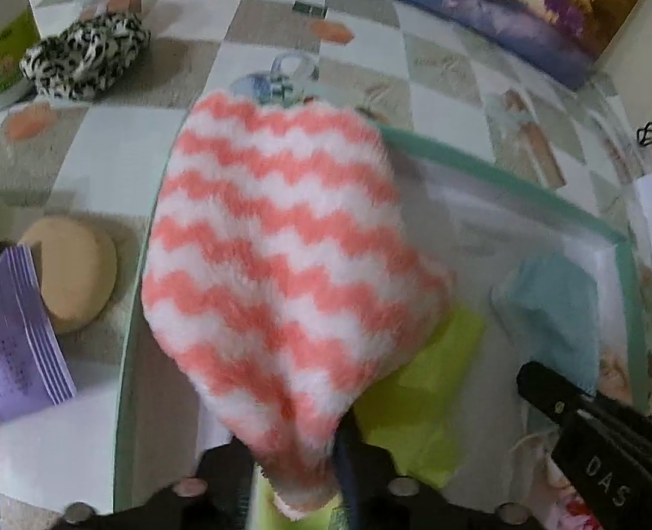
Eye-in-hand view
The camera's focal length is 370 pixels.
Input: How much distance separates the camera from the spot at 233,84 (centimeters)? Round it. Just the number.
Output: 19
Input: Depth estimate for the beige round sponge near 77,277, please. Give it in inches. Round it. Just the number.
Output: 5
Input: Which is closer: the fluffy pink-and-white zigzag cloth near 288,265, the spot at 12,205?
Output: fluffy pink-and-white zigzag cloth near 288,265
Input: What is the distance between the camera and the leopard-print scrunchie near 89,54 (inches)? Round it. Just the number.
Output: 5
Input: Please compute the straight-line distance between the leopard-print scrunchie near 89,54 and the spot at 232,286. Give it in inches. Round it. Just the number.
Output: 6
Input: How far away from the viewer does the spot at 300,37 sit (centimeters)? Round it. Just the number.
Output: 22
